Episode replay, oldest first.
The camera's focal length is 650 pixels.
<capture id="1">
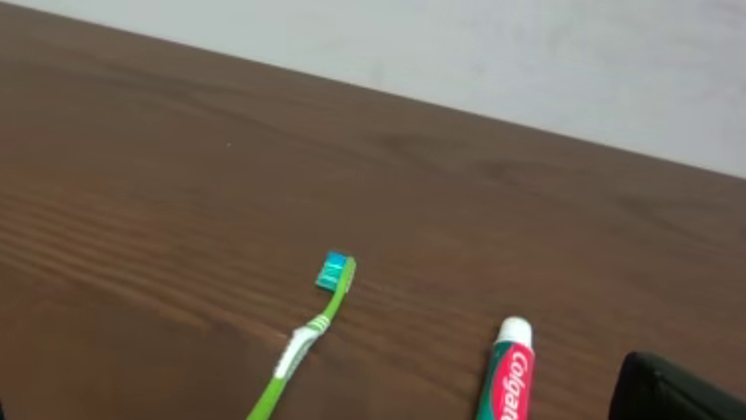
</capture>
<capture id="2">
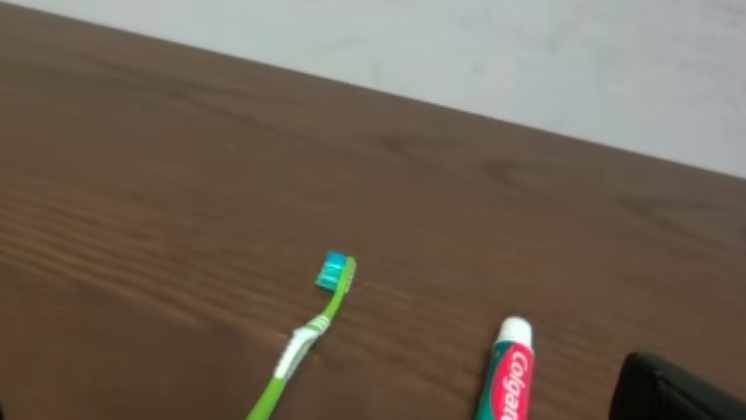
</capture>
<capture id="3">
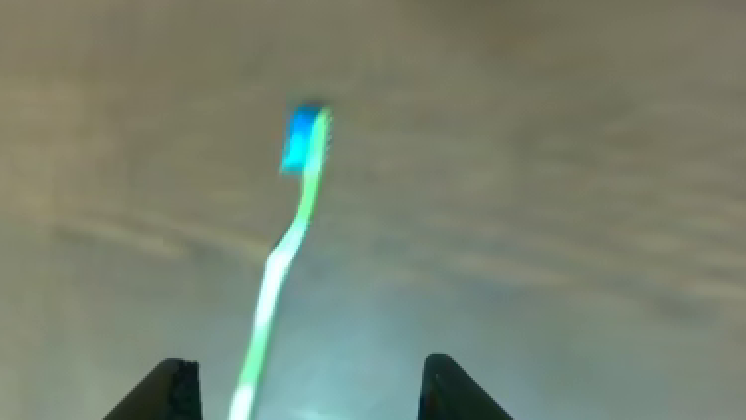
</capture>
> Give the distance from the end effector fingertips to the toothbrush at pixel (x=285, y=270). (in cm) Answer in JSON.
{"answer_cm": 22.0}
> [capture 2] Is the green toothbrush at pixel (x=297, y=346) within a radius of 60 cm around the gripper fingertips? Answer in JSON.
{"answer": true}
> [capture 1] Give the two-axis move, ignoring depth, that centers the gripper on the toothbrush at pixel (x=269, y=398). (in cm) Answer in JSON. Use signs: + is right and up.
{"right_cm": -1.0, "up_cm": -15.5}
